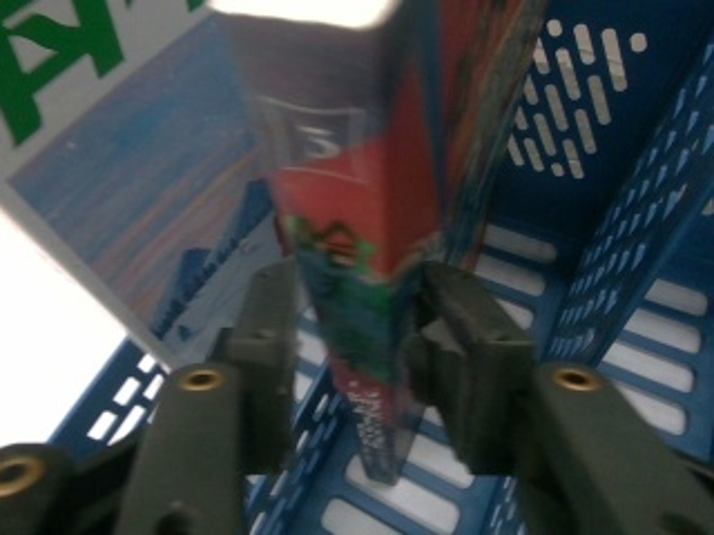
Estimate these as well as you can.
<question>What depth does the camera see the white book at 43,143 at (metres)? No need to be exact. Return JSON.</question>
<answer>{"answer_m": 0.11}</answer>
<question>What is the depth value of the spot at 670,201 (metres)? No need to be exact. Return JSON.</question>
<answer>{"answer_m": 0.15}</answer>
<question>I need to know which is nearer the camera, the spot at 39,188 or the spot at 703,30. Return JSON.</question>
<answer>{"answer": "spot at 39,188"}</answer>
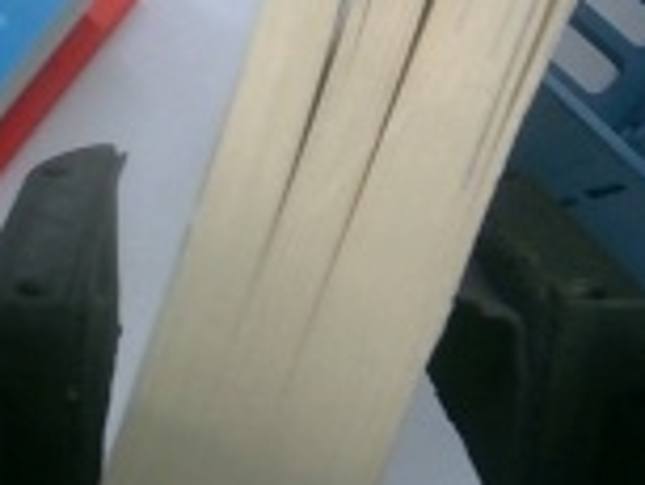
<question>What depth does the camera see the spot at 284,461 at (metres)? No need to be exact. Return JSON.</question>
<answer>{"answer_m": 0.10}</answer>
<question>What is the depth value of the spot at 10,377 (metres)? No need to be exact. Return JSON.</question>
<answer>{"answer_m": 0.07}</answer>
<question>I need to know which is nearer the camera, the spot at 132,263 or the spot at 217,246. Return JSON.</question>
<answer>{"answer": "spot at 217,246"}</answer>
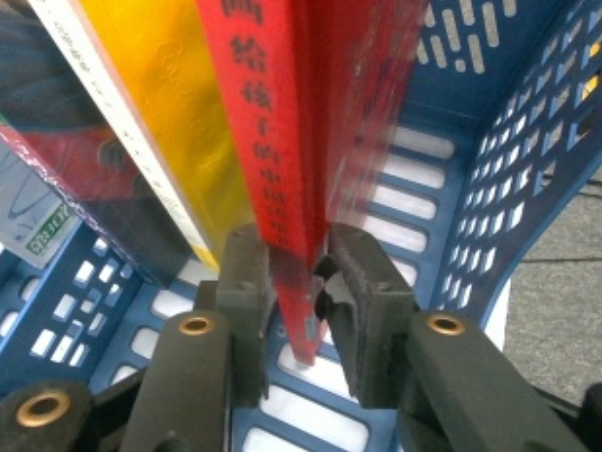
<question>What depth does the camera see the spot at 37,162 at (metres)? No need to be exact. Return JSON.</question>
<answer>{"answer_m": 0.12}</answer>
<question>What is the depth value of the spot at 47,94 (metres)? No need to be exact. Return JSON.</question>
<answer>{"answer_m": 0.11}</answer>
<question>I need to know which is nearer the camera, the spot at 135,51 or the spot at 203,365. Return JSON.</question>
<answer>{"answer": "spot at 203,365"}</answer>
